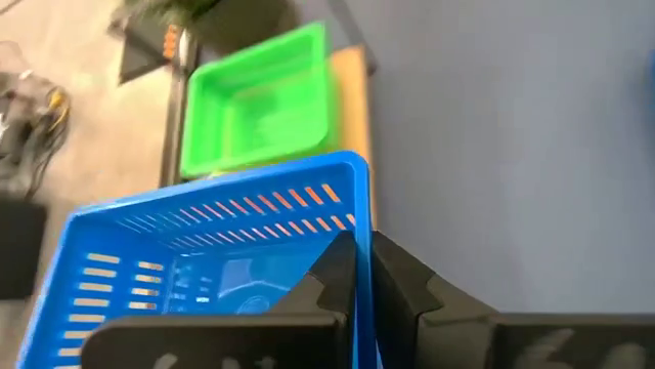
point (31, 283) z distance from camera	1.917 m
lens-to-point (601, 234) distance	0.261 m
line length point (511, 183) to point (372, 245)	0.254 m
depth of point (233, 62)	0.335 m
sensor-to-point (372, 245) distance	0.093 m
